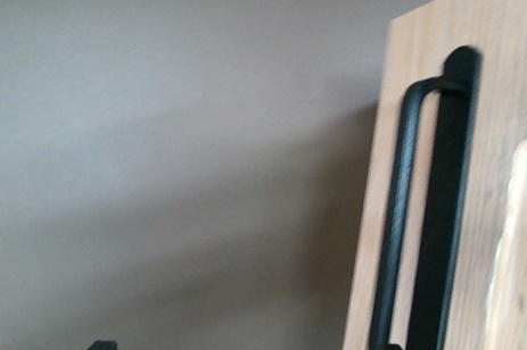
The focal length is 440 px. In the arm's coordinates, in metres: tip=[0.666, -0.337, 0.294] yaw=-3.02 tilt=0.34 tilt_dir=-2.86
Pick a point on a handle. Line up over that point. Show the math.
Handle: at (456, 84)
Spot straight below the gripper: (166, 209)
Offset right in the image ≈ 0.130 m
Offset up in the image ≈ 0.096 m
Image right, in the arm's axes = (cos(yaw), sin(yaw)) = (cos(-3.02), sin(-3.02)) = (-0.993, -0.121)
Image up, in the arm's axes = (-sin(yaw), cos(yaw)) = (0.121, -0.993)
Move = offset right × image right + offset up × image up = 0.130 × (-0.993, -0.121) + 0.096 × (0.121, -0.993) = (-0.117, -0.111) m
Target = tip + move = (0.666, -0.337) + (-0.117, -0.111) = (0.549, -0.448) m
Distance to move = √((-0.117)² + (-0.111)²) = 0.161 m
Already lined up (within 0.02 m)? 0.161 ≥ 0.02, so no
